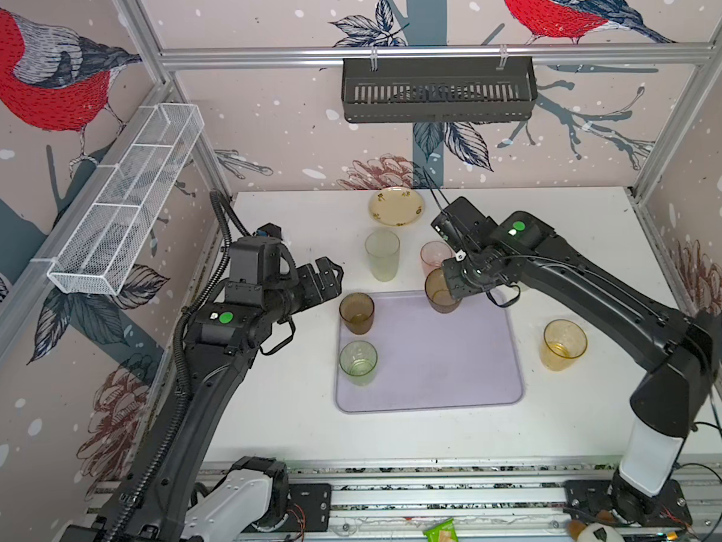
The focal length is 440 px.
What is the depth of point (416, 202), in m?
1.212
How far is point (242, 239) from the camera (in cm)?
59.4
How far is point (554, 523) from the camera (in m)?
0.728
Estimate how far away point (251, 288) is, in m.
0.558
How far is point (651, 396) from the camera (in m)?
0.474
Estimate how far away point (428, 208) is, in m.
1.196
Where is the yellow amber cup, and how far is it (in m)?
(562, 344), 0.929 m
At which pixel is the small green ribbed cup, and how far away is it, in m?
(357, 357), 0.907 m
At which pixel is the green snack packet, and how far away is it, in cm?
(444, 540), 70.1 cm
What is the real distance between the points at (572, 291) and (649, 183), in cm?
87.4
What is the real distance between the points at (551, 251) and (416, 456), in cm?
50.5
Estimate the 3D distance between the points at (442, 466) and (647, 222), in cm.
86.9
